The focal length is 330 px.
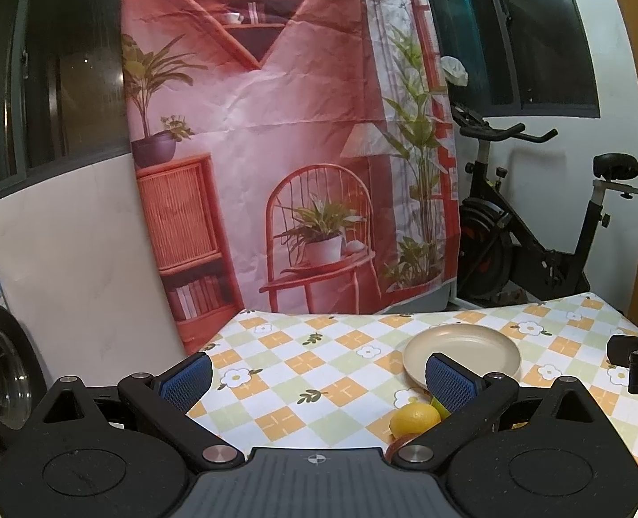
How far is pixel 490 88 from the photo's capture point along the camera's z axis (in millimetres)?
1554

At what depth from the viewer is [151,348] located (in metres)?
1.162

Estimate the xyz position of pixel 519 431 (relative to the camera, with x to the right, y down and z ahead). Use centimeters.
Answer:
(4.6, 3.9, 5.8)

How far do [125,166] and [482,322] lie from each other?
118.0 cm

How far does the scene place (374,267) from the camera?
1253mm

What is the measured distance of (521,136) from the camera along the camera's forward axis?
1.297m

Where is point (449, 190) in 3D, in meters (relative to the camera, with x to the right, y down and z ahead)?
(0.578, -0.309, 1.378)

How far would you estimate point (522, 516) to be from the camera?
0.034m

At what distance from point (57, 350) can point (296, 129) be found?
121.0cm

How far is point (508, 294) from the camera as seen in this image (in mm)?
1506

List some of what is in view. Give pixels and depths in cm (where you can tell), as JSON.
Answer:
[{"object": "lemon", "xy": [414, 420], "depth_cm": 34.0}, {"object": "dark red fruit", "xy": [399, 444]}, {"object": "empty beige plate", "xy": [463, 347], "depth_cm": 52.6}]

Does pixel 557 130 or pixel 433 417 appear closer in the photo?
pixel 433 417

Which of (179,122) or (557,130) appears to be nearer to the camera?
(179,122)

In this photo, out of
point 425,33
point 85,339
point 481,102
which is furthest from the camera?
point 481,102

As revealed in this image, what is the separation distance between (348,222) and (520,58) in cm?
135.9

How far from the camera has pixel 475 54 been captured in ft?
5.113

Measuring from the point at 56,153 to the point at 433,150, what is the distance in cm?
153.5

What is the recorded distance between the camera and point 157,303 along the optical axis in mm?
1147
